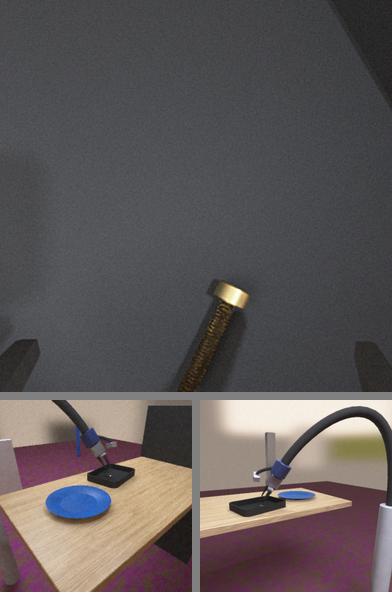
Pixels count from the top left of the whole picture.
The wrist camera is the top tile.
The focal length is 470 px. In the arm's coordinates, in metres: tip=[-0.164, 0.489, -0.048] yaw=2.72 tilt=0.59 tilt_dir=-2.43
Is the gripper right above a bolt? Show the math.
Bolt: pixel (213, 334)
Where the gripper would land: (172, 313)
Gap right in the picture: about 0.011 m
Gap up in the picture: about -0.004 m
Picture right, in the arm's axes = (cos(yaw), sin(yaw)) = (cos(2.72), sin(2.72)) = (-0.912, 0.409)
Picture up, in the arm's axes = (-sin(yaw), cos(yaw)) = (-0.409, -0.912)
Move = gap right * picture right + gap up * picture up = 0.011 * (-0.912, 0.409) + (-0.004) * (-0.409, -0.912) = (-0.008, 0.008) m
New position = tip + move = (-0.164, 0.489) + (-0.008, 0.008) = (-0.172, 0.497) m
Distance to move = sqrt((-0.008)^2 + 0.008^2) = 0.011 m
Lined up (within 0.02 m)? 0.011 < 0.02, so yes
